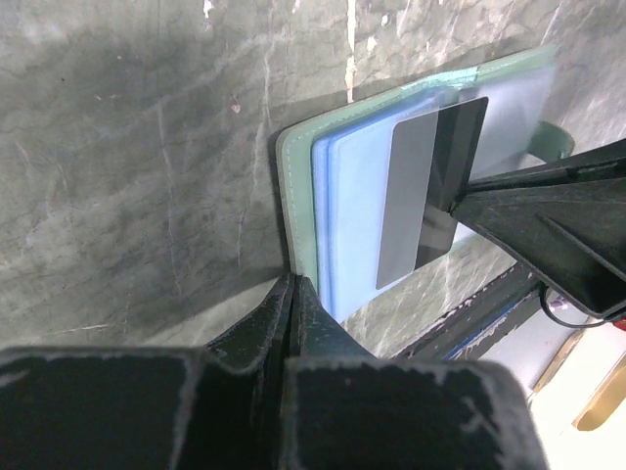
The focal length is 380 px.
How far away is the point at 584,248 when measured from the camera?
161 millimetres

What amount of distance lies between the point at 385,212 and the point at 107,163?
105 mm

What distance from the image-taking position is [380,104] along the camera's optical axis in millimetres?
140

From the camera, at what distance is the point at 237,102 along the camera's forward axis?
0.111 metres

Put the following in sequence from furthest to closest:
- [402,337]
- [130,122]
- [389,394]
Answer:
[402,337]
[130,122]
[389,394]

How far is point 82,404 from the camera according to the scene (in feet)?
0.101

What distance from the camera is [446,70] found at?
0.525 ft

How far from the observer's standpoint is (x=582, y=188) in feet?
0.507

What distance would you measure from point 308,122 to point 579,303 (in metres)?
0.147

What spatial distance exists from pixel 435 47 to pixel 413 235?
82 millimetres

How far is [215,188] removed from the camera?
120 millimetres

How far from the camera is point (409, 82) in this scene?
150 mm

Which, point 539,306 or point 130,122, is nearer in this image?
point 130,122

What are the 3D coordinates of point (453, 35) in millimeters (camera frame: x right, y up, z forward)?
(57, 81, 153)

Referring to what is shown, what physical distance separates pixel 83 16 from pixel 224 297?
9.5cm

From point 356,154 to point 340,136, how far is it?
0.010 metres

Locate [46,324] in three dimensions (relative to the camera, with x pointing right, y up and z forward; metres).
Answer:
(-0.076, -0.025, 0.108)

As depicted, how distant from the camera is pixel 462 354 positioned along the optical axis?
341mm

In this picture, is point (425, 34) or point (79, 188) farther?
point (425, 34)

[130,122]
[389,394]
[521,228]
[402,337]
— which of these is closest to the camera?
[389,394]

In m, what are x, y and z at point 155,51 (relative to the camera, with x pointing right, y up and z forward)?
(-0.038, 0.045, 0.093)

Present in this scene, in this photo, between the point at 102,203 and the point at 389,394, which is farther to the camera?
the point at 102,203

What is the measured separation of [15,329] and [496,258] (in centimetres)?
29.8
